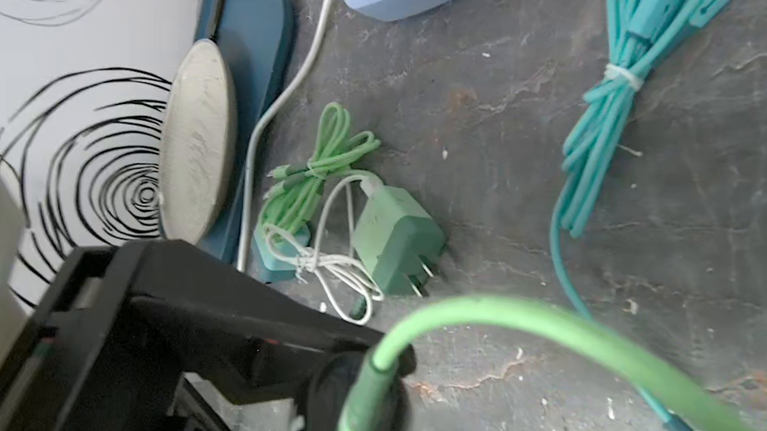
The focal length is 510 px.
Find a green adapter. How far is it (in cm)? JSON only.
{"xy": [399, 237], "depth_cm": 26.8}
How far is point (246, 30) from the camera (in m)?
0.50
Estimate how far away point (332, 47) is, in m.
0.38
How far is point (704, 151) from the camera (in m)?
0.18
